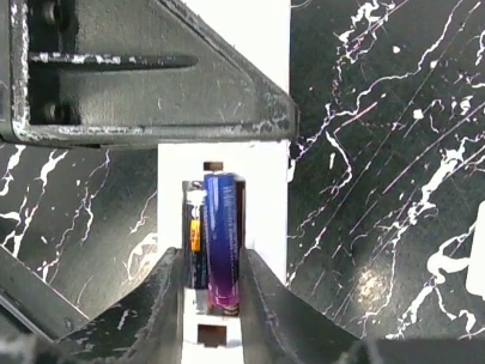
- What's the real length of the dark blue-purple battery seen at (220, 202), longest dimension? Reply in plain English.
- The longest measurement of the dark blue-purple battery seen at (220, 202) is around 4 cm.
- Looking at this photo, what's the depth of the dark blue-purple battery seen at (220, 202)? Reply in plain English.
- In camera coordinates, the dark blue-purple battery seen at (220, 202) has a depth of 15 cm.
